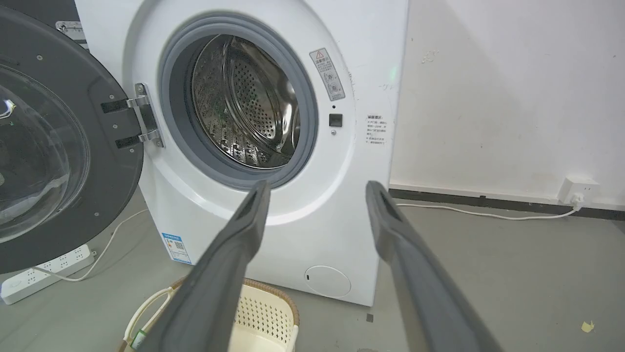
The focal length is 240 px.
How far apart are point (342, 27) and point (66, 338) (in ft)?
3.030

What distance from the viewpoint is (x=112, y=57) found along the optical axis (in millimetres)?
453

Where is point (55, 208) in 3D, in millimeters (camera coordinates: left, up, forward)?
(489, -66, 438)

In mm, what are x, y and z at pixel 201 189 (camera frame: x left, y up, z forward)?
(259, -36, 571)

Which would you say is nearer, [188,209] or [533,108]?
[188,209]

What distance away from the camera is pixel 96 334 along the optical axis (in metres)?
0.566

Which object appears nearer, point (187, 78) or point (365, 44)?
point (365, 44)

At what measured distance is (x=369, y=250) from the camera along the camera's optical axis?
1.608 feet

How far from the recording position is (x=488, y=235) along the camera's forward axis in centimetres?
79.8

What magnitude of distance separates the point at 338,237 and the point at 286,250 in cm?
13.8

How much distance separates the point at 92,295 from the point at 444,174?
4.024ft

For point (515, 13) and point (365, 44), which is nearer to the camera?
point (365, 44)

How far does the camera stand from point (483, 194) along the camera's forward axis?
89.2 cm

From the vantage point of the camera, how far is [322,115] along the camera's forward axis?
0.405 meters

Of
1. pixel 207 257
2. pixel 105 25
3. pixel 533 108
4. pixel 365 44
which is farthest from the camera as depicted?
pixel 533 108

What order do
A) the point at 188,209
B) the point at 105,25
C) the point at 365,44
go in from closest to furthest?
1. the point at 365,44
2. the point at 105,25
3. the point at 188,209

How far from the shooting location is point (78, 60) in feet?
1.288

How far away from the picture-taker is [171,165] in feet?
1.852

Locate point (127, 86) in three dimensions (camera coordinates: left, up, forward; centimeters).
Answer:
(37.8, 18.0, 48.3)

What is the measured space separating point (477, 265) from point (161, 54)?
957 millimetres

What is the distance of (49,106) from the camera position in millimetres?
382

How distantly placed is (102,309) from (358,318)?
0.688 m

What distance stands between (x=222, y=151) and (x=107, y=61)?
287 mm
